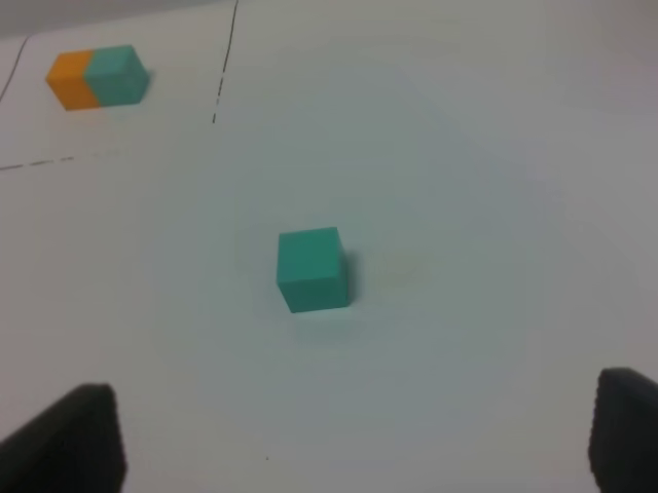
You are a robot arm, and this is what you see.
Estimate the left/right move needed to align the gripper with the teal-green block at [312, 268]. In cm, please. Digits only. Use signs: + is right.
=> -1.3
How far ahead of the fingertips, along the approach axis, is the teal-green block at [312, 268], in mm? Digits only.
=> 273
